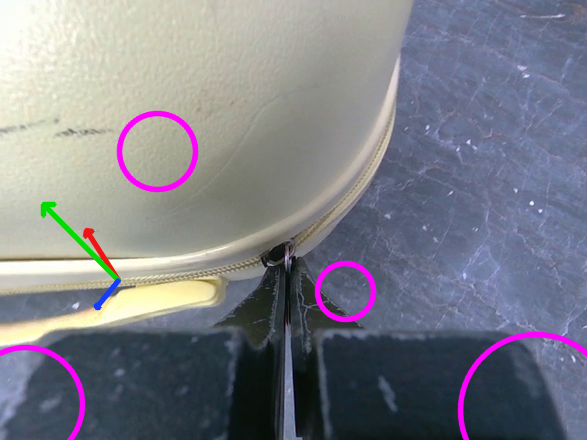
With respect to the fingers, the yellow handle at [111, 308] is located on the left.
